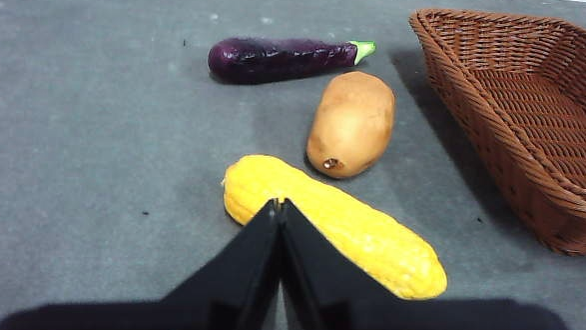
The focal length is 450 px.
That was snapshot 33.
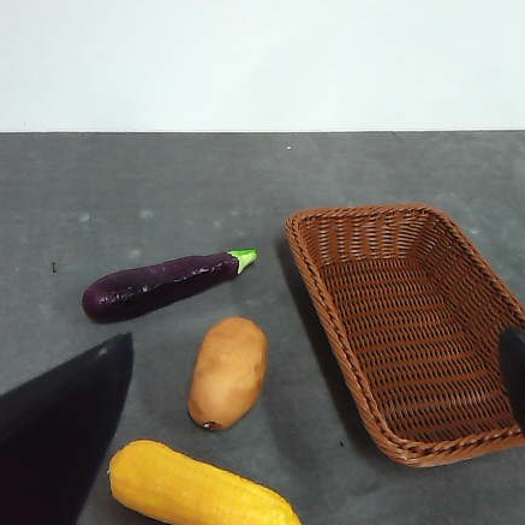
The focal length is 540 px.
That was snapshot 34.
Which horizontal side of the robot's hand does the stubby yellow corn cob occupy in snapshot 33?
right
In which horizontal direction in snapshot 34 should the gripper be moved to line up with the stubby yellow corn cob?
left
